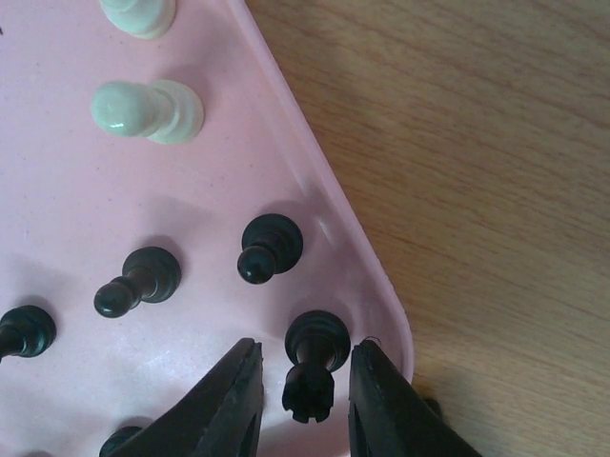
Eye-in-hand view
Q1. Roughly how long would you say the black pawn at pixel (151, 276) is?
[A] 0.5 cm [B] 2.3 cm [C] 1.1 cm
A1. B

Q2. At what distance from the camera does the pink tray at pixel (90, 195) appear?
[A] 19.3 cm [B] 10.2 cm [C] 5.4 cm [D] 2.9 cm
A2. B

